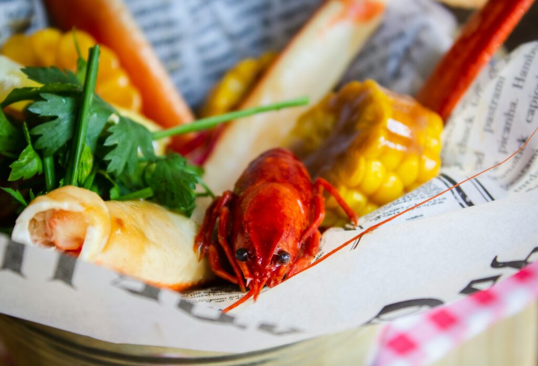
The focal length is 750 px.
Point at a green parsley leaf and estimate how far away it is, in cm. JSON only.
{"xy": [173, 183], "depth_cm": 25.7}
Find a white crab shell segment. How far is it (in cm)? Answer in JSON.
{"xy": [116, 236], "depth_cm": 21.8}
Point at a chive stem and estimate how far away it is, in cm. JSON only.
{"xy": [227, 118], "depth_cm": 27.4}
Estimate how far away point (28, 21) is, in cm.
36.6
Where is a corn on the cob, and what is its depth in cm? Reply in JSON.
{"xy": [368, 145], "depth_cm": 28.3}
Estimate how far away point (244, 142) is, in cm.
35.0
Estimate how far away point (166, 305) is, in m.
0.20
